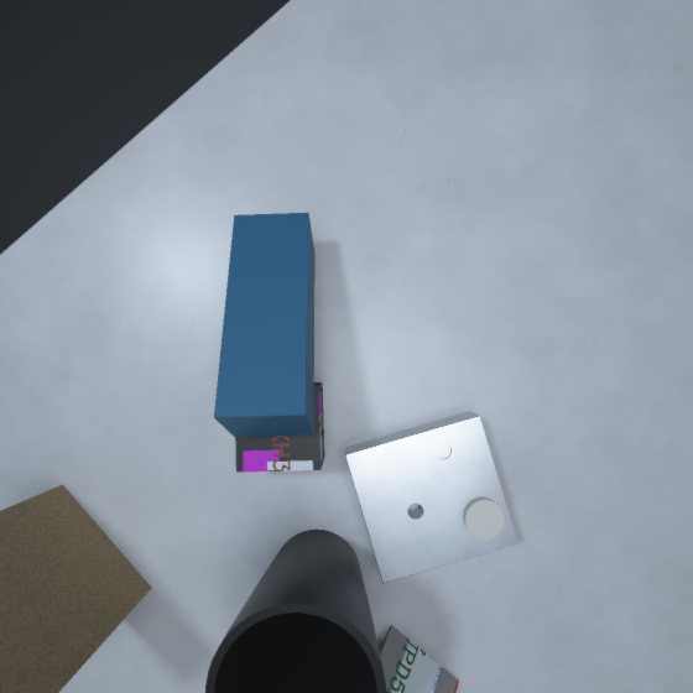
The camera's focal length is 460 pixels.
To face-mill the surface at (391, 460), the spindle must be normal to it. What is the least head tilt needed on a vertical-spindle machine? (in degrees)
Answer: 0
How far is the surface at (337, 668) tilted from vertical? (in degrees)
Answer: 5
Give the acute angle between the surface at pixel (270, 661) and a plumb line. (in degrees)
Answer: 5
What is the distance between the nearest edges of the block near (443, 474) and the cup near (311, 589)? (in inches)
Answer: 0.5
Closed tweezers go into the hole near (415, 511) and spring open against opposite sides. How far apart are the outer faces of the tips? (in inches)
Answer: 0.4
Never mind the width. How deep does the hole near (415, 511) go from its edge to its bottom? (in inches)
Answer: 0.8
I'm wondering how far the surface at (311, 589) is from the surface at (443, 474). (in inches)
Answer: 4.9
